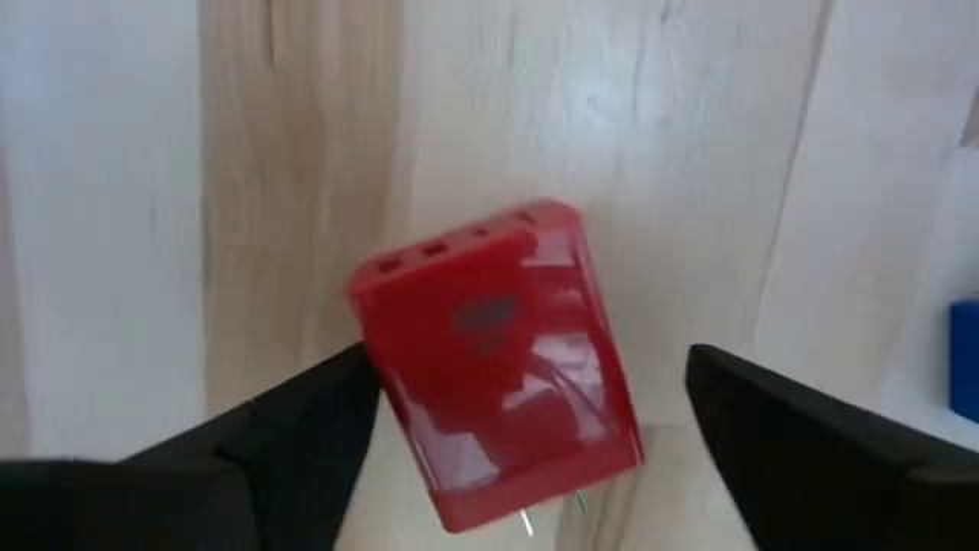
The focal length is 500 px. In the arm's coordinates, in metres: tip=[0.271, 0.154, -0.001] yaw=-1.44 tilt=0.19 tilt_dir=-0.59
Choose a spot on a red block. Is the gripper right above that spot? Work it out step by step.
Red block: pixel (497, 368)
Spot straight below the gripper: (539, 362)
Error right in the picture ≈ -0.011 m
Error up in the picture ≈ 0.006 m
Picture right, in the arm's axes = (cos(yaw), sin(yaw)) = (cos(-1.44), sin(-1.44)) = (0.130, -0.991)
Picture up, in the arm's axes = (-sin(yaw), cos(yaw)) = (0.991, 0.130)
Move = error right · picture right + error up · picture up = -0.011 · (0.130, -0.991) + 0.006 · (0.991, 0.130) = (0.005, 0.012) m
Target = tip + move = (0.271, 0.154) + (0.005, 0.012) = (0.276, 0.166) m
Distance to move = √(0.005² + 0.012²) = 0.013 m
Lined up (within 0.02 m)? 0.013 < 0.02, so yes
